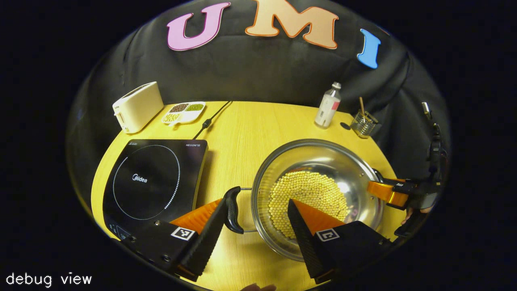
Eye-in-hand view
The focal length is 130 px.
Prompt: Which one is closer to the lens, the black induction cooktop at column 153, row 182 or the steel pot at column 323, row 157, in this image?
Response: black induction cooktop

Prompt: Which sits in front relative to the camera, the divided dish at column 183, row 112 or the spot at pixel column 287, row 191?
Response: spot at pixel column 287, row 191

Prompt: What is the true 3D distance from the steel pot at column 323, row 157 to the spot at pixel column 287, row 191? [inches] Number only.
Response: 4.4

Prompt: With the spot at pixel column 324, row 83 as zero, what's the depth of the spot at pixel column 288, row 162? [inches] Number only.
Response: -7.3

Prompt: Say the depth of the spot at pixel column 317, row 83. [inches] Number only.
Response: 17.2

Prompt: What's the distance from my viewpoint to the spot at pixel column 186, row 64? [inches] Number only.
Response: 13.8

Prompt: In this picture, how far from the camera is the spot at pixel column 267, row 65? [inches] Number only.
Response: 15.2

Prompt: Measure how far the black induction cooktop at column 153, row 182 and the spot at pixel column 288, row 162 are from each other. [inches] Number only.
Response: 10.4

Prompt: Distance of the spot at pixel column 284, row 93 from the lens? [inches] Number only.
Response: 19.3

